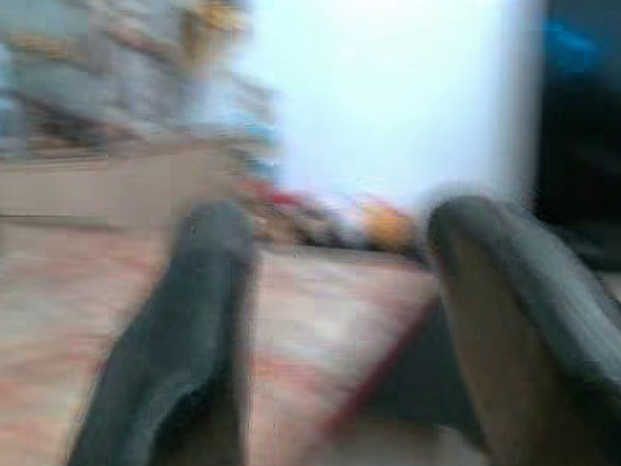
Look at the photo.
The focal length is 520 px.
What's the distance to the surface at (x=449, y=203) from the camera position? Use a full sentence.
Relative to the camera, the surface at (x=449, y=203) sits at a depth of 100mm.
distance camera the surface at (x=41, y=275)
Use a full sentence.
From the lens, the surface at (x=41, y=275) is about 885mm away.
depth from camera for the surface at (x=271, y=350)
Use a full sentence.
Along the camera's viewing axis, the surface at (x=271, y=350) is 598mm out.
